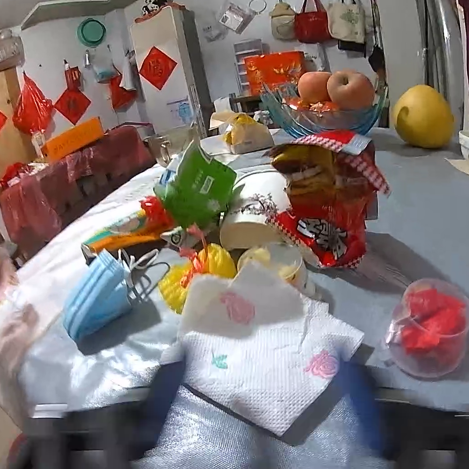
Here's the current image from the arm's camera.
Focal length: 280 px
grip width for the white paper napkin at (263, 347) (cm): 8.3
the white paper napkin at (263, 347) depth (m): 0.152
